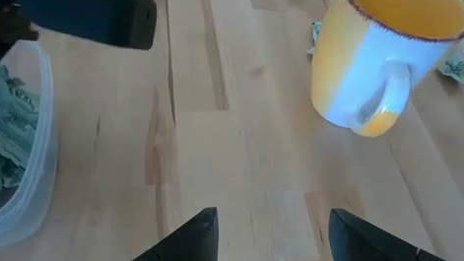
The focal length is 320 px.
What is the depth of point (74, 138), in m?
0.228
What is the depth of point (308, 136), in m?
0.262
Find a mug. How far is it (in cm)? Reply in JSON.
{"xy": [413, 36], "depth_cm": 17.9}
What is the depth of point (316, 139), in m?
0.262
